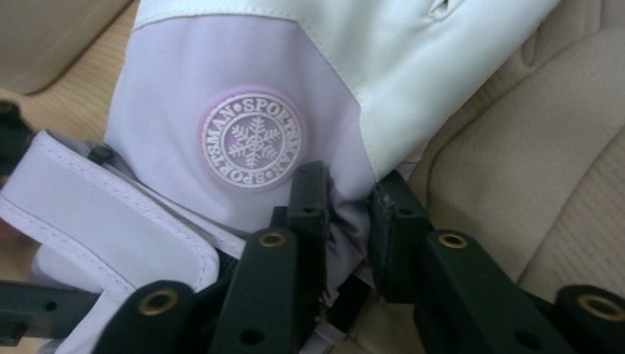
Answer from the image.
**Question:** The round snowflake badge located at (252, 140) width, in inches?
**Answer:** 1.1

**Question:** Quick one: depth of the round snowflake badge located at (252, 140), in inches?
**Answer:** 3.5

